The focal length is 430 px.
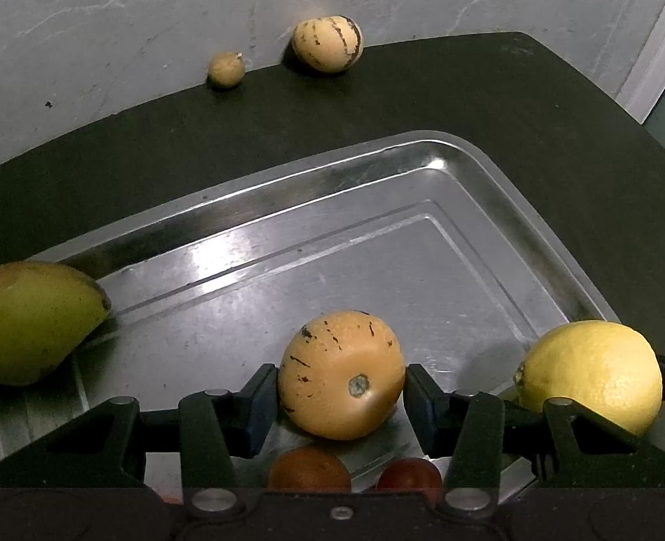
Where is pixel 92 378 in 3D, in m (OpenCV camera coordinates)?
(-0.105, 0.046, 0.163)

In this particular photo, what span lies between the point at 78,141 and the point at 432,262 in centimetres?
23.2

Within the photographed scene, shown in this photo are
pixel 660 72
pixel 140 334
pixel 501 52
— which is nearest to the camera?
pixel 140 334

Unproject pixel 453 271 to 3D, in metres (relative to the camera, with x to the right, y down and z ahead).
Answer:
(0.060, 0.001, 0.210)

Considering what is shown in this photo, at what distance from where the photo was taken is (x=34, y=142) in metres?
0.229

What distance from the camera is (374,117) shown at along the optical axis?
10.66 inches

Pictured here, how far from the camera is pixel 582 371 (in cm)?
12.8

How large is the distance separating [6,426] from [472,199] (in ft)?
0.864

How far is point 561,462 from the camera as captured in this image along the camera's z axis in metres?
0.066

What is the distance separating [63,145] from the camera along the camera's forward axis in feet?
0.780

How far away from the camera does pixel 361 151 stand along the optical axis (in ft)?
0.745

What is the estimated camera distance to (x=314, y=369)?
0.138 metres

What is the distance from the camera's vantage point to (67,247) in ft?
0.591

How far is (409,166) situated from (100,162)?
0.185m

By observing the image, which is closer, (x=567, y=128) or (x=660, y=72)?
(x=567, y=128)

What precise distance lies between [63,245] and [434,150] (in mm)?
208

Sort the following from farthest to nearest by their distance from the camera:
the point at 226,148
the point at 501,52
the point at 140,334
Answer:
the point at 501,52, the point at 226,148, the point at 140,334

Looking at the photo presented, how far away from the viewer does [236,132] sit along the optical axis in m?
0.251

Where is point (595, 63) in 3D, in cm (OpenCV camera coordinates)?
(39.6, -31.7, 51.3)

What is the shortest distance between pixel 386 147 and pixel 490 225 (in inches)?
2.84

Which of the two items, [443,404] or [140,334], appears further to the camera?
[140,334]

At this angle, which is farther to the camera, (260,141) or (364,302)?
(260,141)

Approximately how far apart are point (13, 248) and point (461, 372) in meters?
0.242
